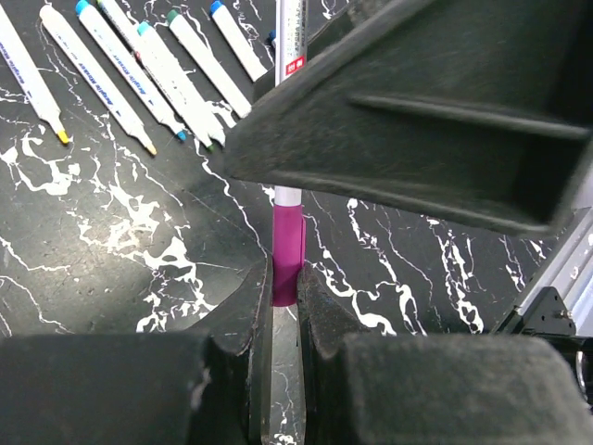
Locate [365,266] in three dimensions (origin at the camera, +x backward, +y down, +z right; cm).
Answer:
(-32.1, 3.7, 6.7)

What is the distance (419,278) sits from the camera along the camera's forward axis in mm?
348

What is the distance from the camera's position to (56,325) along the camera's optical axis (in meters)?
0.209

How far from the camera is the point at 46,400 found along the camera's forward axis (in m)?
0.030

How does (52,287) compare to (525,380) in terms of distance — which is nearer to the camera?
(525,380)

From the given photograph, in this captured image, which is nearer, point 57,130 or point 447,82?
point 447,82

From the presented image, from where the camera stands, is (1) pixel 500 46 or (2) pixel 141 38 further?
(2) pixel 141 38

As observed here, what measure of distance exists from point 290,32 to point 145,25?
0.635ft

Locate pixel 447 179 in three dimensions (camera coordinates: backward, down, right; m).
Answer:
(-0.094, -0.012, 0.041)

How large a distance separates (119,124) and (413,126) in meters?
0.220

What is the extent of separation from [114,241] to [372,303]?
21.2 centimetres

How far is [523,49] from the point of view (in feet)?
0.261

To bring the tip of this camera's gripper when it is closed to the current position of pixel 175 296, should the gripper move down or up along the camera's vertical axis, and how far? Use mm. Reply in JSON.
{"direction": "down", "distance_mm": 29}

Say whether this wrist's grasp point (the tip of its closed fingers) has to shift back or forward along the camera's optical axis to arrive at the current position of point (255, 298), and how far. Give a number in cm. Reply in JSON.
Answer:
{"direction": "back", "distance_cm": 4.7}

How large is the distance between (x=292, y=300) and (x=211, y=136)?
0.557ft

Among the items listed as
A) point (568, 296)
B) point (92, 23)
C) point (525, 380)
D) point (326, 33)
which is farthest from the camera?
point (568, 296)

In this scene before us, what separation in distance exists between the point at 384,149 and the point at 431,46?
0.025 metres

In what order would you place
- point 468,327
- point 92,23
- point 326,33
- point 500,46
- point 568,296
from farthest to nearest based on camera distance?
point 568,296 > point 468,327 > point 92,23 > point 326,33 > point 500,46

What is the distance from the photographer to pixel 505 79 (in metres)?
0.082

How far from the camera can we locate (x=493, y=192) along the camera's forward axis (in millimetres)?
93

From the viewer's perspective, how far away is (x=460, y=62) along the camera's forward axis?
82 mm

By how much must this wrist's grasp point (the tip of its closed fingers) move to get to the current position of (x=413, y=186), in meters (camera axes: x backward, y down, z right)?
(0.055, -0.029, 0.034)

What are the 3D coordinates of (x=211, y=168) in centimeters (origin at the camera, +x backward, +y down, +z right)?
(-27.1, -4.2, -5.8)

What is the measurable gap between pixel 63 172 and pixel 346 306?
22.8 cm

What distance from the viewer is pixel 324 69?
0.084m

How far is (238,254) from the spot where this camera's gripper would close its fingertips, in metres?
0.125

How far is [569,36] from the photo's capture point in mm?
78
